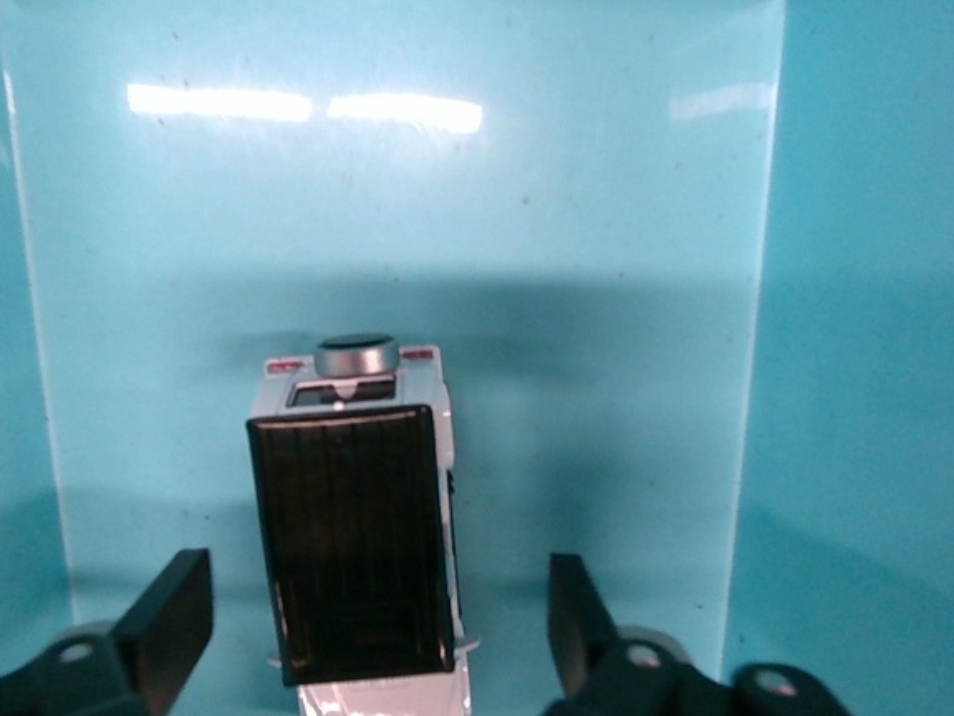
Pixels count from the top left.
Query: From the tips of the fingers, how far is it to the jeep at column 363, row 539? A rough figure will do.
Result: 2 centimeters
